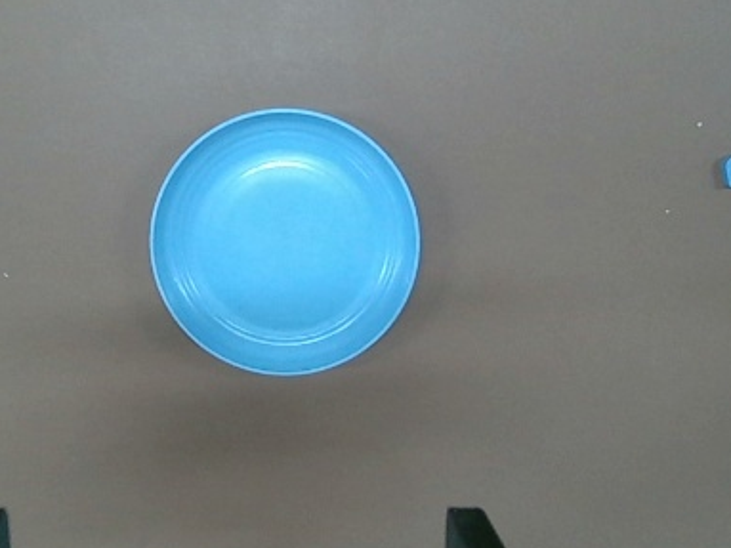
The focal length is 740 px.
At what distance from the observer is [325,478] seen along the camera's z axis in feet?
1.968

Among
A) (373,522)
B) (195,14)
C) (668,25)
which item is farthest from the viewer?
(373,522)

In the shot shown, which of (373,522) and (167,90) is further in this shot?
(373,522)

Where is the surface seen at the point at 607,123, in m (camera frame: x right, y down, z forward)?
(0.179, -0.113, 0.572)

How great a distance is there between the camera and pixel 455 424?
0.604m

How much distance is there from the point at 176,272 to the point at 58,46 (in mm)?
187

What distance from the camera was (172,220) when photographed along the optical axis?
531 millimetres

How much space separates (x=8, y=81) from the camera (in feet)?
1.685

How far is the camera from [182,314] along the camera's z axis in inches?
21.27

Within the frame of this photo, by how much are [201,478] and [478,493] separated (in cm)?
22.3

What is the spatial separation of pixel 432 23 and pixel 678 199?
23.1cm

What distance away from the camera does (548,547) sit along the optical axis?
24.90 inches

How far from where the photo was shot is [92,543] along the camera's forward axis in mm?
588

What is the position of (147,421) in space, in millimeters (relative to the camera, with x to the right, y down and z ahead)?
(-173, 117, 575)

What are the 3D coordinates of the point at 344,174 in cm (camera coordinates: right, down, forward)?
(-1.7, -7.4, 54.8)

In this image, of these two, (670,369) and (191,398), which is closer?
(191,398)

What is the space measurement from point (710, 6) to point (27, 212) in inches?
20.86

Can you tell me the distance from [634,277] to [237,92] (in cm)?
33.5

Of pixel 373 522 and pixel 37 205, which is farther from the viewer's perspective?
pixel 373 522

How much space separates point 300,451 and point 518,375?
0.182 m

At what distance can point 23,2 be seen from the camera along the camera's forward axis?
1.656 feet

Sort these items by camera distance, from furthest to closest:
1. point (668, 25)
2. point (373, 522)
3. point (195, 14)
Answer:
1. point (373, 522)
2. point (668, 25)
3. point (195, 14)

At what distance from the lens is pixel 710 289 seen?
1.990 ft
